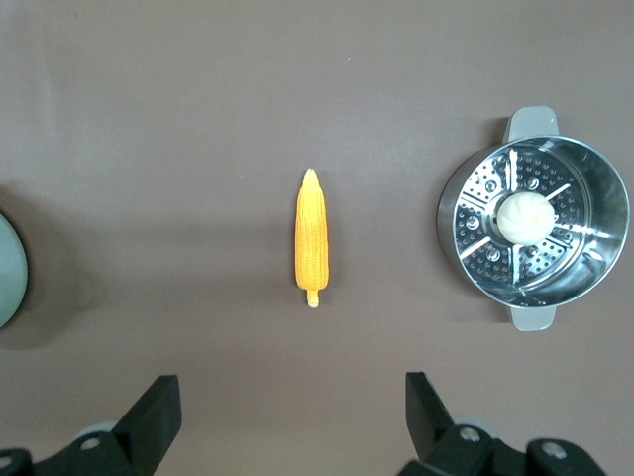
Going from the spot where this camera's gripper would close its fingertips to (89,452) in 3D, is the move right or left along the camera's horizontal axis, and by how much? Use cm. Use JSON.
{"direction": "left", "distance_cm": 4.9}

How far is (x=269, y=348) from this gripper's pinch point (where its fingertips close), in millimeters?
483

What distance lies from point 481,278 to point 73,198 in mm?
653

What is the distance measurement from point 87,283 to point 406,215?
522mm

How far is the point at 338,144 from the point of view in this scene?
1.894 feet

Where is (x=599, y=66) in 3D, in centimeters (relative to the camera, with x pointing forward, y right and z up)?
(55.0, 40.6, 25.0)

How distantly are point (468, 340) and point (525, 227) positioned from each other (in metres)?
0.201

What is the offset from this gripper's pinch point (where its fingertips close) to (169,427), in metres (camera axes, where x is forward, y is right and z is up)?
(-0.025, -0.044, -0.009)

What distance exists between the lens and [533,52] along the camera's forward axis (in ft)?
1.805

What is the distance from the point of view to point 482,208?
1.939 ft

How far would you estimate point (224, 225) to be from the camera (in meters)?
0.599

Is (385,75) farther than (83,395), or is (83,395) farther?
(83,395)

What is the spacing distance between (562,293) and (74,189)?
0.758 metres

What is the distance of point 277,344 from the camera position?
62.6cm

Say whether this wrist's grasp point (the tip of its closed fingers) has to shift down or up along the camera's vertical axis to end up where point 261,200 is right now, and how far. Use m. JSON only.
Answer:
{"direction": "up", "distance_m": 0.119}

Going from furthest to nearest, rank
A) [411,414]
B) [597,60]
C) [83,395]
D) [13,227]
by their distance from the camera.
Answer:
[83,395] > [13,227] > [597,60] > [411,414]

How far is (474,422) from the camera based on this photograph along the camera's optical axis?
2.091ft

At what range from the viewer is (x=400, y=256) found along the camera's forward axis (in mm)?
600

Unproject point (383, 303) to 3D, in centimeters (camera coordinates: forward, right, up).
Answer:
(61.2, 10.3, -10.3)

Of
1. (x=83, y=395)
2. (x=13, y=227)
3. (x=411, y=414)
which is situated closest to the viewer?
(x=411, y=414)

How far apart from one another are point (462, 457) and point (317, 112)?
53.6 cm

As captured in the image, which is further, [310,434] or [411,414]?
[310,434]

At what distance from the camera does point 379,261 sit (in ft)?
1.976

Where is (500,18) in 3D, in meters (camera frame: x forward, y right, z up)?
(0.544, 0.260, 0.317)

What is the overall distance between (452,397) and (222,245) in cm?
45.1

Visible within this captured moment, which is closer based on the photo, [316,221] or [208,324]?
[316,221]

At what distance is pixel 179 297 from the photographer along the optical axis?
2.026 ft
